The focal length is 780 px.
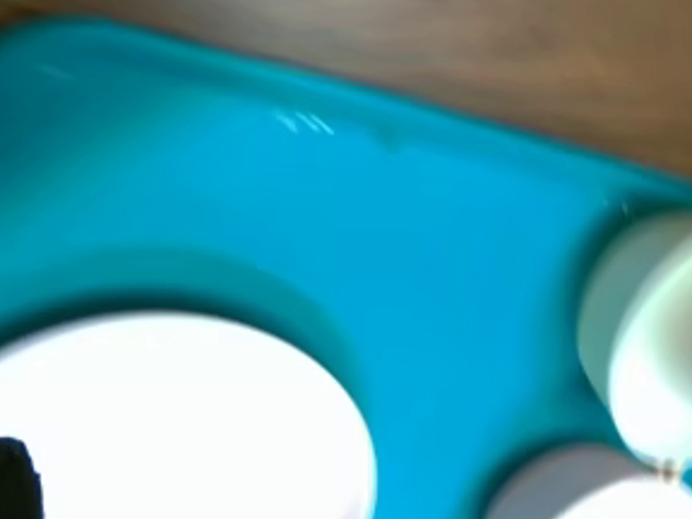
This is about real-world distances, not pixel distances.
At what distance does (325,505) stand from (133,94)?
19.8 centimetres

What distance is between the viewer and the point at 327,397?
327 mm

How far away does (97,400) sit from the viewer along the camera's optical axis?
0.303 metres

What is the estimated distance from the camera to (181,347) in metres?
0.301

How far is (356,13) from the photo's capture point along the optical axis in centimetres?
28.0

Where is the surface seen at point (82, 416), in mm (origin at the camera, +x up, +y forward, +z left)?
(-58, 304, 97)

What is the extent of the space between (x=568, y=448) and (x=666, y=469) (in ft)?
0.158

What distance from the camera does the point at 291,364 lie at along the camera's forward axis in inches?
12.46

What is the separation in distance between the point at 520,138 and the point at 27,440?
0.217 metres

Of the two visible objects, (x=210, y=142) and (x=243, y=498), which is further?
(x=243, y=498)

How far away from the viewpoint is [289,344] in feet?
1.028

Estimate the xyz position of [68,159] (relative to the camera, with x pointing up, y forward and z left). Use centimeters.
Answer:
(3.4, 26.8, 9.2)

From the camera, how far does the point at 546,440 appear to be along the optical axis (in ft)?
1.289

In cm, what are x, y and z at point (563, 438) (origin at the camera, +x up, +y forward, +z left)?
(-9.1, 39.6, -11.1)

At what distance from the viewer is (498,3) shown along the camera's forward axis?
0.968 feet

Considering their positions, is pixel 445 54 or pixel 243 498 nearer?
pixel 445 54

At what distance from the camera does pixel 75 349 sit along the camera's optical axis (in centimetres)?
28.7

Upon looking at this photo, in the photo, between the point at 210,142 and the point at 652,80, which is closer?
the point at 210,142

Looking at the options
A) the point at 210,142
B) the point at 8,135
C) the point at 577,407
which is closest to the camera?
the point at 8,135

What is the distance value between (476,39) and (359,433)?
0.169m

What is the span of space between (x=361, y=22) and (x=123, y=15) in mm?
82

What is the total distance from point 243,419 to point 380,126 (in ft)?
0.431

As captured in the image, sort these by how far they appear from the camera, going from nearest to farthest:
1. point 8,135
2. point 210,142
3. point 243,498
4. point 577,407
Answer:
1. point 8,135
2. point 210,142
3. point 243,498
4. point 577,407
